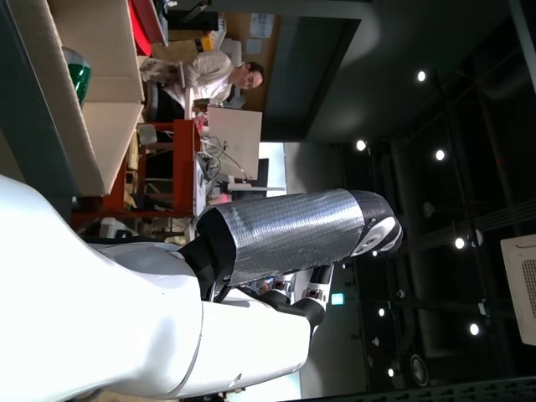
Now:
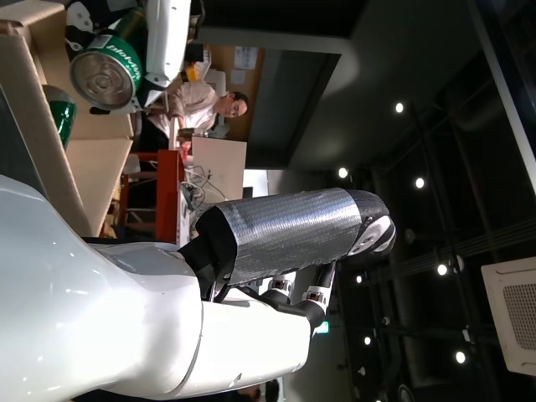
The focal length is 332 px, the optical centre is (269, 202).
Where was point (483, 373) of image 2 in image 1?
[497, 345]
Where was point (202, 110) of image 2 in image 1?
[217, 80]
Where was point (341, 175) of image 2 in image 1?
[359, 148]
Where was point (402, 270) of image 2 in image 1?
[419, 244]
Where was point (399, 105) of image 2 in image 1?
[422, 73]
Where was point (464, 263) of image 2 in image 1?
[483, 237]
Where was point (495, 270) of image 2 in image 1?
[515, 244]
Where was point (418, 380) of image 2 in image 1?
[431, 351]
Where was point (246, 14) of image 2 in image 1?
out of view
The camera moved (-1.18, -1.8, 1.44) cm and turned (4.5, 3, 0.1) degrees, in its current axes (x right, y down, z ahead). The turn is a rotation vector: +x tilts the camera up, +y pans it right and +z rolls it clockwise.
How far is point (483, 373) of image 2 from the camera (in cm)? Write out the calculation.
Match in image 1: (497, 345)
Lens distortion: small
Without the rotation = (497, 345) rotated by (-4.5, -3, -0.1) degrees = (480, 371)
Parallax in x = 480 - 483 = -3 px, too small to triangulate
Depth by eye ≈ 353.7 cm
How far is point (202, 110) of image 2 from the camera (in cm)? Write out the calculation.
Match in image 1: (217, 80)
Lens distortion: small
Without the rotation = (217, 80) rotated by (-4.5, -3, -0.1) degrees = (200, 108)
Parallax in x = 200 - 202 = -2 px, too small to triangulate
Depth by eye ≈ 242.2 cm
